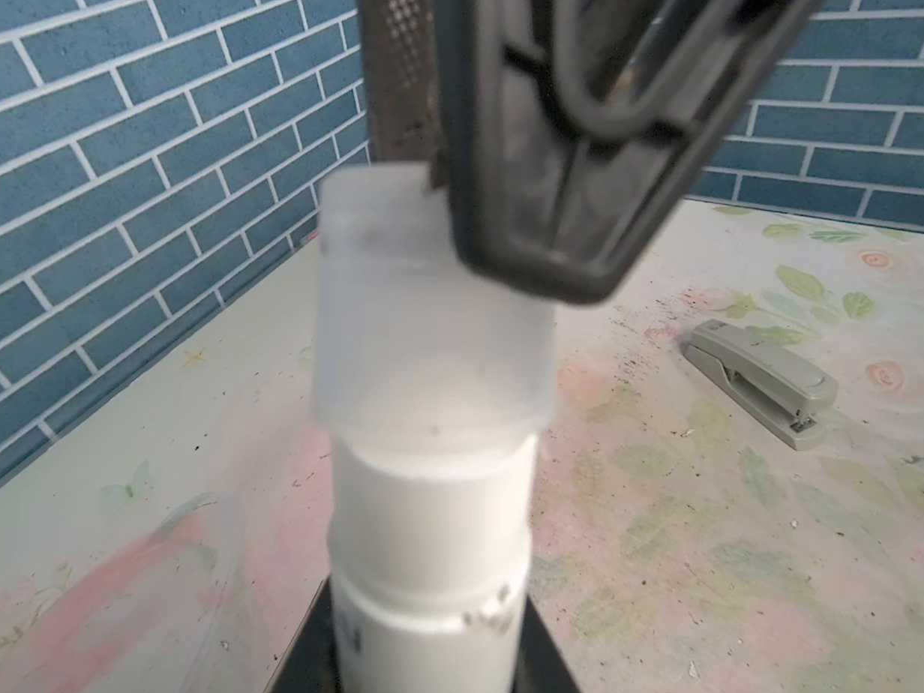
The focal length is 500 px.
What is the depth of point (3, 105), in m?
0.42
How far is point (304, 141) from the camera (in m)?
0.68
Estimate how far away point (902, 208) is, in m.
0.55
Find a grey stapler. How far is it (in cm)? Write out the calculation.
Location: (769, 380)
Opposite edges: (741, 405), (785, 349)
Size in pixels = sqrt((785 - 741)**2 + (405 - 349)**2) = 71 px
Physical size ~ 5.0 cm
Distance from the camera = focal length * physical size / size in pixels = 500 * 5.0 / 71 = 35.2 cm
